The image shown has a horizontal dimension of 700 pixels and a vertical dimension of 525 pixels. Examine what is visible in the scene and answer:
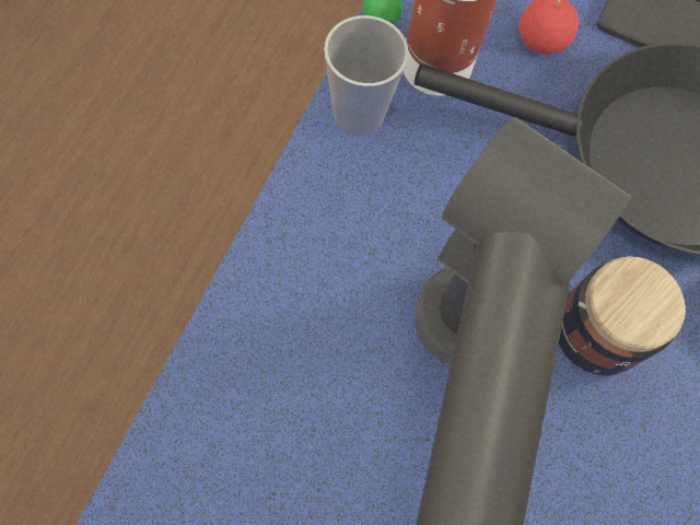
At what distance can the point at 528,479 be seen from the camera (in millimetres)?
389

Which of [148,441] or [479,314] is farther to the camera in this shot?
[148,441]

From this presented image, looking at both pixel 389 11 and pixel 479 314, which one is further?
pixel 389 11

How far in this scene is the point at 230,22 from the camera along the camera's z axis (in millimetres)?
1901

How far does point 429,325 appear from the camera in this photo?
2.259 ft

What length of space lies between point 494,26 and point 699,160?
0.860 ft

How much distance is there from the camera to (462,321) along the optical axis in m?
0.413

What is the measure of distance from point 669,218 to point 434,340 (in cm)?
28.8

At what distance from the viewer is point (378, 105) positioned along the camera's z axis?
736mm

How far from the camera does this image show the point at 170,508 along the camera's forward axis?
65.5 cm

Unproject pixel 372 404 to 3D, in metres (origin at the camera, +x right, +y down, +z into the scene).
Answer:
(0.020, 0.129, 0.696)

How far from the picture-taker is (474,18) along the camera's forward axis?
70.1cm

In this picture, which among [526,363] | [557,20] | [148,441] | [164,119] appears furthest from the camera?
[164,119]

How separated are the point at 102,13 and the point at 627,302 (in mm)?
1639

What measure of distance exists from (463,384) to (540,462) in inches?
13.11

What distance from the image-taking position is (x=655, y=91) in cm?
82.9

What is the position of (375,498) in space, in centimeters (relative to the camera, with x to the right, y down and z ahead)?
(2.2, 20.6, 66.7)

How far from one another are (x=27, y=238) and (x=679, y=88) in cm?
136.0

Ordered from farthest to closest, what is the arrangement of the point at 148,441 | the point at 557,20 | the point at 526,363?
the point at 557,20, the point at 148,441, the point at 526,363

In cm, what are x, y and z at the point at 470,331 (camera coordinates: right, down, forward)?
(6.3, 3.6, 40.1)

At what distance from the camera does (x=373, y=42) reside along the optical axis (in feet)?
2.436

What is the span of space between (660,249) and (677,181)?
81mm

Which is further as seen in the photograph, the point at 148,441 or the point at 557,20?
the point at 557,20
